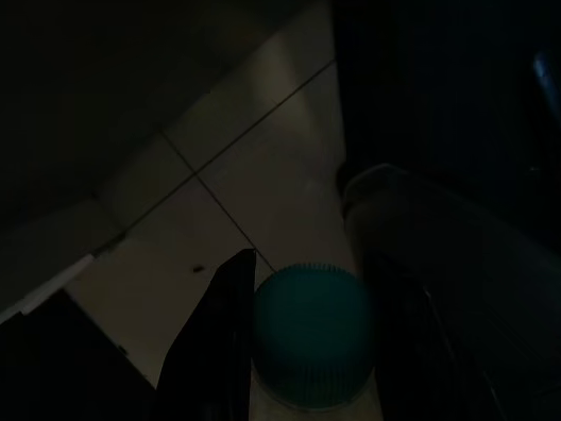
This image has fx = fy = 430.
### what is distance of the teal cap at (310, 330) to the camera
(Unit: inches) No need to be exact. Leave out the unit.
3

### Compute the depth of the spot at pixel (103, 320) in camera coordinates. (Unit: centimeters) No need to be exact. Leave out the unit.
68

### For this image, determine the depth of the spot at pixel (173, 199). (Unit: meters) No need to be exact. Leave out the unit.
0.62

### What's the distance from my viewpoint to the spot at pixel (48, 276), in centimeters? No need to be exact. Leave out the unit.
47

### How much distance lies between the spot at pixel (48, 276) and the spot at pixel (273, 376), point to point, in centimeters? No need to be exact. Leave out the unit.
46

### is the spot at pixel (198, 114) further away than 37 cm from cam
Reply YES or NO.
YES.

